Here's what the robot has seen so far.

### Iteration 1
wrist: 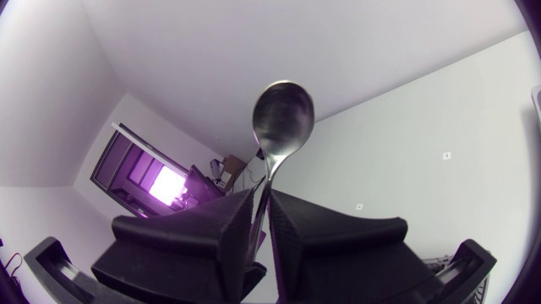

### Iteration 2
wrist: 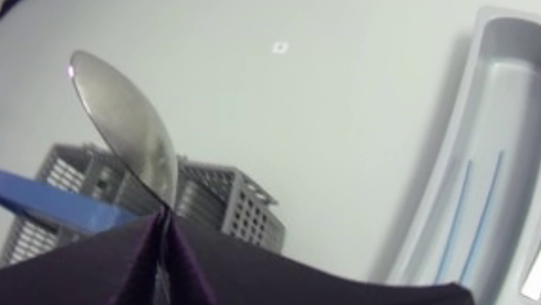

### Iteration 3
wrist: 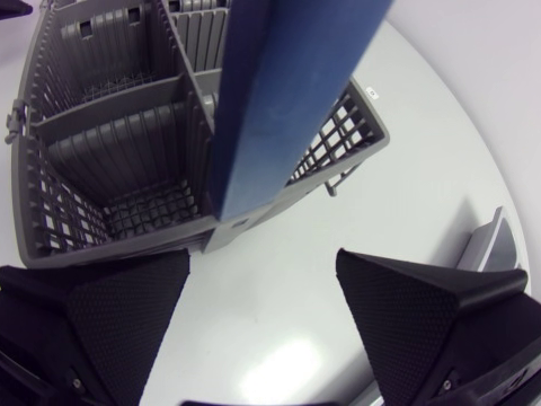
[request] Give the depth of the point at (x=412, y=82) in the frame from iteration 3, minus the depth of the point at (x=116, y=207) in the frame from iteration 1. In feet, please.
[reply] -5.9
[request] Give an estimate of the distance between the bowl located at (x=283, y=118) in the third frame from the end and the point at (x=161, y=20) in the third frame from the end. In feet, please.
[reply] 3.1
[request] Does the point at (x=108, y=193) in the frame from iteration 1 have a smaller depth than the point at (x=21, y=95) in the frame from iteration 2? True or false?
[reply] False
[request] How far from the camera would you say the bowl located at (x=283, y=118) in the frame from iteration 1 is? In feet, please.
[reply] 0.4
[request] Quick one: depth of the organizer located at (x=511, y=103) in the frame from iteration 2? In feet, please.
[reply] 1.2
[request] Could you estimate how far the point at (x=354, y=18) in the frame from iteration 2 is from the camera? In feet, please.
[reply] 1.6
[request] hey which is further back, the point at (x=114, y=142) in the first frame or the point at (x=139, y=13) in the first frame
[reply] point at (x=114, y=142) in the first frame
